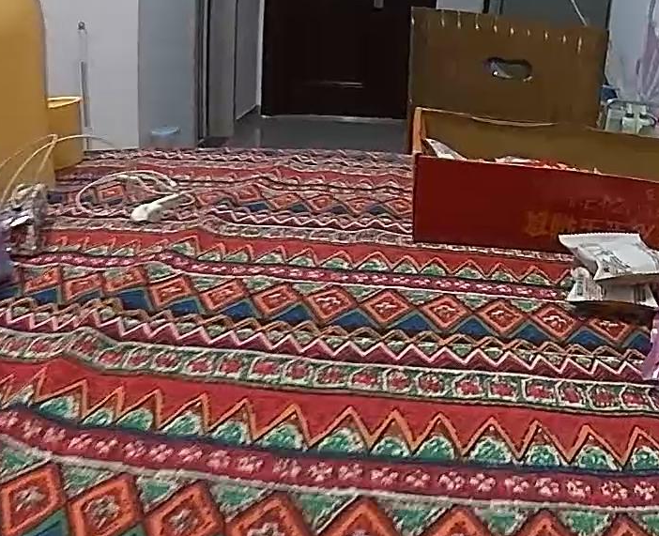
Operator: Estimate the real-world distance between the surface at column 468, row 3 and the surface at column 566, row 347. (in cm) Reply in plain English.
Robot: The 3D distance between the surface at column 468, row 3 and the surface at column 566, row 347 comes to 478.4 cm.
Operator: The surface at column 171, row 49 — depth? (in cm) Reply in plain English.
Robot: The distance from the camera to the surface at column 171, row 49 is 322.8 cm.
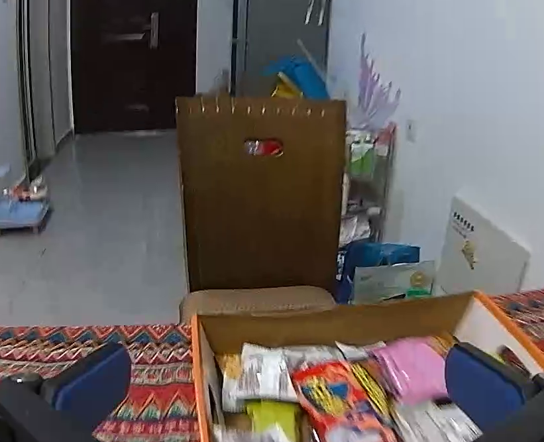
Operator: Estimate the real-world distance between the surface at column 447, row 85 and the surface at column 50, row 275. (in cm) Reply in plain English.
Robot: The 3D distance between the surface at column 447, row 85 and the surface at column 50, row 275 comes to 186.8 cm.
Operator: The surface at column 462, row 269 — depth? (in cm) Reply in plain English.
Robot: The distance from the camera to the surface at column 462, row 269 is 150.5 cm.
